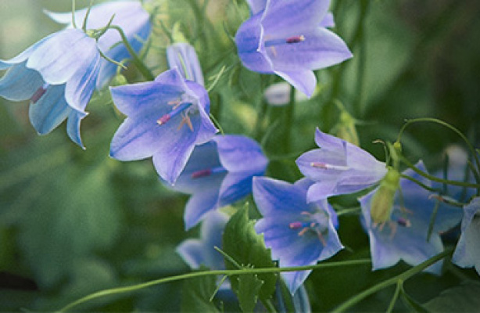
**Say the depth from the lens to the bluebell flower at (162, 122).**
approx. 25.1 centimetres

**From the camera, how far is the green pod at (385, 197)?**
approx. 24.7 centimetres

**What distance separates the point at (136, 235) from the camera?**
approx. 34.4 centimetres

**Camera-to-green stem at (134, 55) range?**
approx. 25.1 centimetres

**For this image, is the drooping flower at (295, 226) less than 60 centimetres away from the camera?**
yep

